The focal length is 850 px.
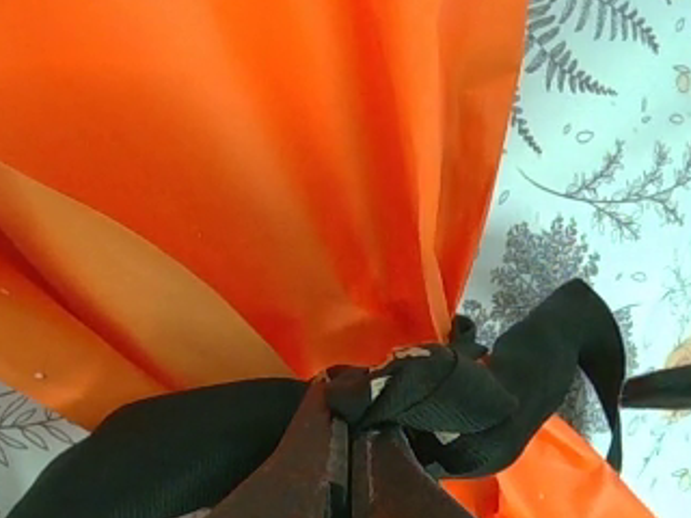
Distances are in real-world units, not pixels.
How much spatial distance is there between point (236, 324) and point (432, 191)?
0.054m

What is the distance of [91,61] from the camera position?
0.581 feet

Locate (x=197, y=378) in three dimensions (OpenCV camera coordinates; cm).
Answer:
(-3.1, 2.5, 17.8)

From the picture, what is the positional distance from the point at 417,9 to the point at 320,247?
5.8 cm

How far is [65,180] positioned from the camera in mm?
176

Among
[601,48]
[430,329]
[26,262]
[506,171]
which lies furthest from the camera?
[601,48]

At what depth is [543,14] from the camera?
28.6 centimetres

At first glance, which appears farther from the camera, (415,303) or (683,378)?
(415,303)

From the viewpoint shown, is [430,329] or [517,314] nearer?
[430,329]

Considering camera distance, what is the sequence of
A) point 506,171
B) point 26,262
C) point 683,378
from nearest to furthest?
point 683,378 → point 26,262 → point 506,171

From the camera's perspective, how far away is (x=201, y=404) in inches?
6.27

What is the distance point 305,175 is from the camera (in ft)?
0.642

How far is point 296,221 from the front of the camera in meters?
0.196

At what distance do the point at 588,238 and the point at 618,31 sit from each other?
2.96 inches

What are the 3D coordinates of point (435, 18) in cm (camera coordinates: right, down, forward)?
(2.0, -5.4, 19.4)

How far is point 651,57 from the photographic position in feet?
1.039

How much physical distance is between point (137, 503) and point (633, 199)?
0.765 feet

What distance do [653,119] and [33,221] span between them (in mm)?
239

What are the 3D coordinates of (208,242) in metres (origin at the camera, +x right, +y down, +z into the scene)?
(-0.031, -0.003, 0.189)

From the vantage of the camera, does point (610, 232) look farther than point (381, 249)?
Yes

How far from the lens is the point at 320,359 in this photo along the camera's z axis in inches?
7.90

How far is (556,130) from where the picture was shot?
0.957 ft

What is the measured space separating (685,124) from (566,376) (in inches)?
6.04
